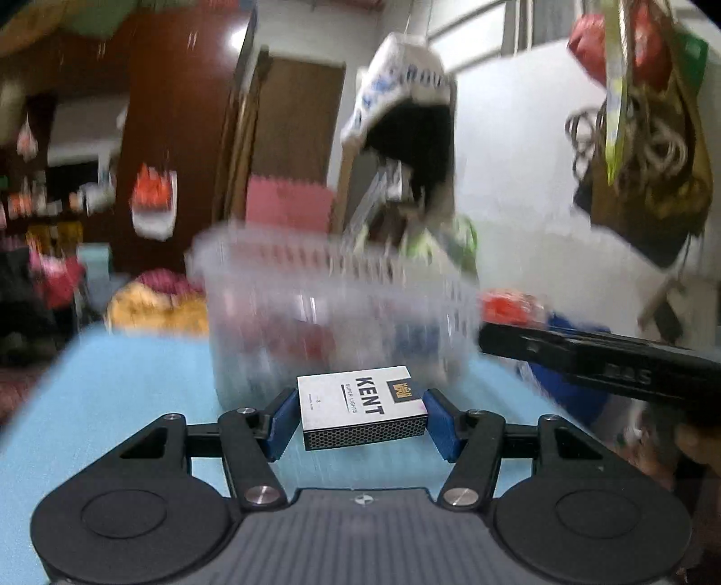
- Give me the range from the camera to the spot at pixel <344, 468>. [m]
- Its depth is about 0.233 meters.
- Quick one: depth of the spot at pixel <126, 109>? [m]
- It's 1.575 meters away.
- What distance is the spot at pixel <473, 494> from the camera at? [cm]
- Depth: 6.1 centimeters.
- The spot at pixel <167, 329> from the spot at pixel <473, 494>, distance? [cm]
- Straight line: 101.8 centimeters.
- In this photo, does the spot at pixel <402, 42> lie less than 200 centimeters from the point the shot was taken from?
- yes
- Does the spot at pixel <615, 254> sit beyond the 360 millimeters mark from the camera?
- yes
